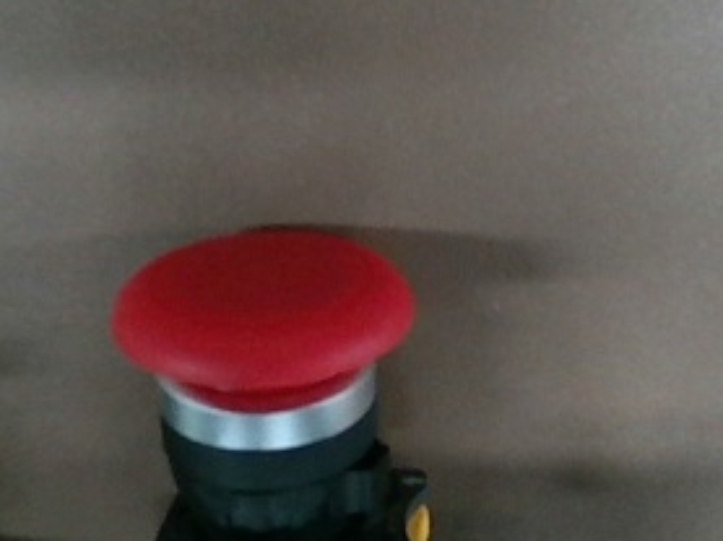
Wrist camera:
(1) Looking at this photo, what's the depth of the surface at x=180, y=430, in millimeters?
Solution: I'd estimate 135 millimeters.
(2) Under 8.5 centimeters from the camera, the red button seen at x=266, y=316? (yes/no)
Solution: No
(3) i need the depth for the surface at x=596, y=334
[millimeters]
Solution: It's about 149 millimeters away.
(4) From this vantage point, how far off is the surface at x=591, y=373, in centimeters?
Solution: Estimated at 15.1 centimeters.
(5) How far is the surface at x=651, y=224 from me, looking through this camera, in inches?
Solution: Around 5.6 inches.
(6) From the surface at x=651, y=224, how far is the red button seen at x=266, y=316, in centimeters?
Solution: Roughly 5.6 centimeters.
